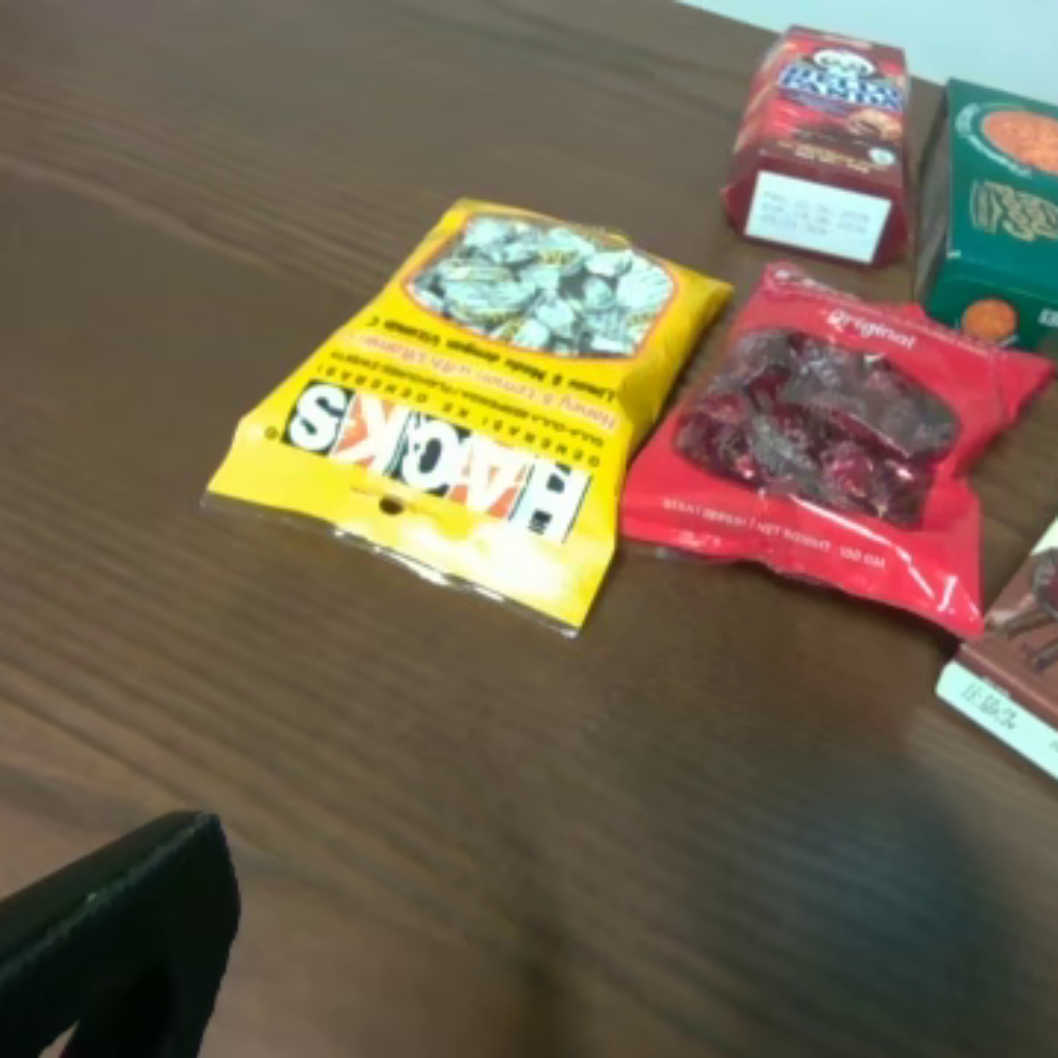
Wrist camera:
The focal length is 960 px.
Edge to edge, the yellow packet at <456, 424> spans 10 centimetres.
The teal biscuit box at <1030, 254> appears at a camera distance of 35 centimetres.
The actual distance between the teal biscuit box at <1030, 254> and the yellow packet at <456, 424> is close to 22 centimetres.
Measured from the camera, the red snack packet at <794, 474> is 27 centimetres away.
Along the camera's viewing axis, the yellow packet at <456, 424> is 27 centimetres out.
